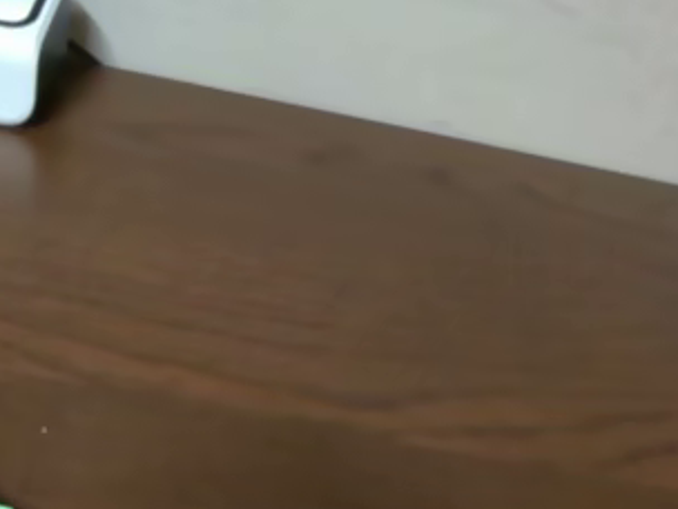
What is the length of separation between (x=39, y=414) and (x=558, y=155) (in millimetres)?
483

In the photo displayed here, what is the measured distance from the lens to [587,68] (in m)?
0.59

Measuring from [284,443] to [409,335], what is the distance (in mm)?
104

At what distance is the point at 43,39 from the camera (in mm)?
465

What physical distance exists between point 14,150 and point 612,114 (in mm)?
467

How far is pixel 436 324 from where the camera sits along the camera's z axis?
40.3 centimetres

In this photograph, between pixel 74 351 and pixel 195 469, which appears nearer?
pixel 195 469

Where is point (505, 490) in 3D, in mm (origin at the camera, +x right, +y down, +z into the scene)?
(71, 100, 317)

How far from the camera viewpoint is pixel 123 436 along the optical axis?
29.6cm

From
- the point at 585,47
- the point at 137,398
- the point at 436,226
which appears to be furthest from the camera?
the point at 585,47

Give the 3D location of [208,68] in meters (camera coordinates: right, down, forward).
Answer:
(-0.109, -0.156, 0.596)

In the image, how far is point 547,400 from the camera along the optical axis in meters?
0.37

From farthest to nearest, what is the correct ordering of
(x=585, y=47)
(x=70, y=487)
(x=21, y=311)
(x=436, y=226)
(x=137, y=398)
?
(x=585, y=47)
(x=436, y=226)
(x=21, y=311)
(x=137, y=398)
(x=70, y=487)

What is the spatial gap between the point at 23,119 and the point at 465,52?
1.114 ft

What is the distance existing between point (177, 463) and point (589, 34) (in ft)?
1.52

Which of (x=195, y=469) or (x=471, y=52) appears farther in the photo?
(x=471, y=52)

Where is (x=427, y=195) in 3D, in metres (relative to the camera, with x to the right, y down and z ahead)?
(0.064, -0.043, 0.525)

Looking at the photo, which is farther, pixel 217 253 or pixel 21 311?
pixel 217 253

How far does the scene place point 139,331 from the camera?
1.143 ft

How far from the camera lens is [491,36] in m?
0.57

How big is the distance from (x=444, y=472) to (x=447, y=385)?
5.5 cm

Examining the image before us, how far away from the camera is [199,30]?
22.83 inches

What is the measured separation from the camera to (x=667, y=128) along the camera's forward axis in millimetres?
614
